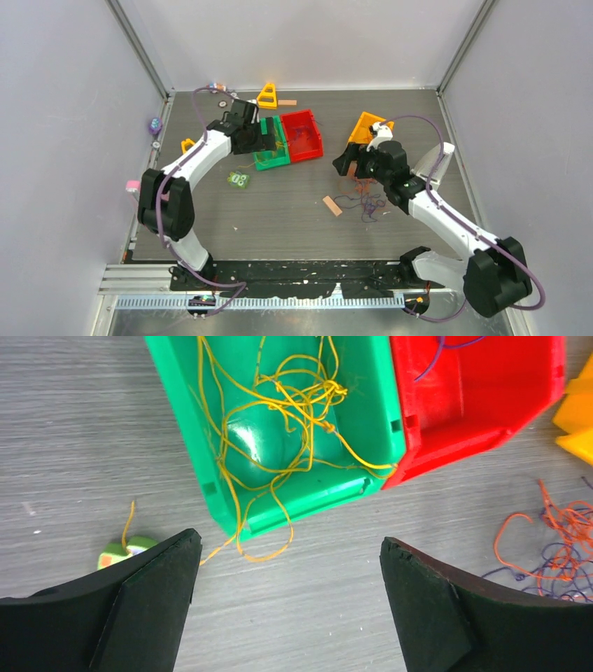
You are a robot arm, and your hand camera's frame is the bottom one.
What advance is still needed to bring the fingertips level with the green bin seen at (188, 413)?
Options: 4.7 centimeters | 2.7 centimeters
4.7 centimeters

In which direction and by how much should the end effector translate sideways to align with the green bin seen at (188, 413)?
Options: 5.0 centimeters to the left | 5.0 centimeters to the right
5.0 centimeters to the left

